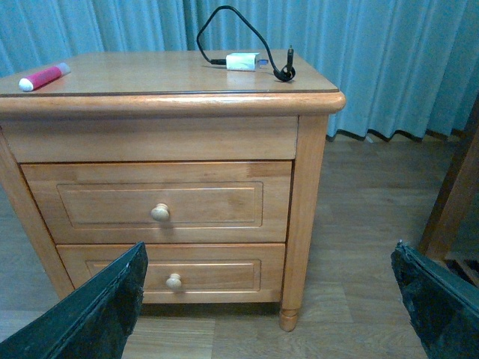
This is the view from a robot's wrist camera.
If this photo were flipped top-to-bottom, on which side would the round knob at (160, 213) appear, right or left?
Answer:
Left.
Would lifting the round knob straight up in the picture leave it on the left side of the image?
Answer:
Yes.
